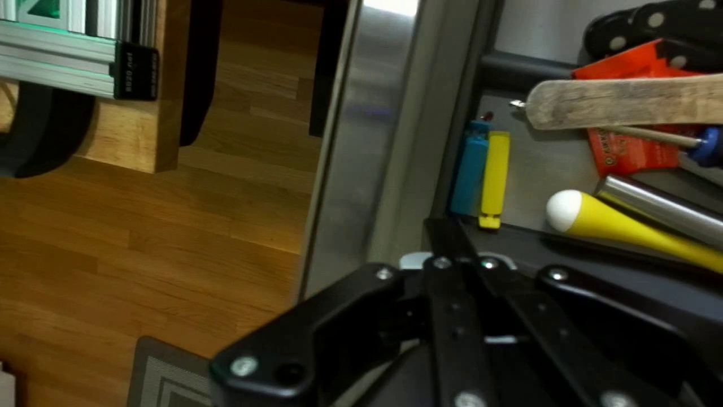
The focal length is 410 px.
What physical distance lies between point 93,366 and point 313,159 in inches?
39.63

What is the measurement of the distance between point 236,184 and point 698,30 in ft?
3.44

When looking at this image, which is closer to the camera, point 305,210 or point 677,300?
point 677,300

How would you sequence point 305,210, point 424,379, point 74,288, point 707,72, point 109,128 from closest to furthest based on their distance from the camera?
point 424,379, point 707,72, point 109,128, point 305,210, point 74,288

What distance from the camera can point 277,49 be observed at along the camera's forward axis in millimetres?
1017

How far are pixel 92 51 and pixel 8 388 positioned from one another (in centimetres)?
154.3

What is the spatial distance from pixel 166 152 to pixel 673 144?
35.1 centimetres

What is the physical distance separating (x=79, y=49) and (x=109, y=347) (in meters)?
1.28

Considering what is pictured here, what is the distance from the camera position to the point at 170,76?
337 mm

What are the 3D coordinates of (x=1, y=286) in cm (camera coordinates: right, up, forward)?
(-115.9, -26.1, 132.4)

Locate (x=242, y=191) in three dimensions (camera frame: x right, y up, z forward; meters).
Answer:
(-0.330, 0.036, 1.113)

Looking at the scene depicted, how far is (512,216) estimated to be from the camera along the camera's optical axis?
0.23 meters

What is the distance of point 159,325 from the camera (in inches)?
49.47

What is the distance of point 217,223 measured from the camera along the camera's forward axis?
1149 mm

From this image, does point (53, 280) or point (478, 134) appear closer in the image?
point (478, 134)

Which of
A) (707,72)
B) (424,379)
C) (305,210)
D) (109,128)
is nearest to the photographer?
(424,379)

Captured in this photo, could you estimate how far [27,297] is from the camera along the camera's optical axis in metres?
1.31

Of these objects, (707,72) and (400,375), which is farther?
(707,72)

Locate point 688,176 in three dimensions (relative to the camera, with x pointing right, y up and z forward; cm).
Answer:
(16.5, 1.5, 21.1)

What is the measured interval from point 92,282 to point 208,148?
58.6 cm

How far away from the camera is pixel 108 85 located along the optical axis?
31.1 cm

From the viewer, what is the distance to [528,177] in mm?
228

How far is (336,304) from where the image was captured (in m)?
0.11
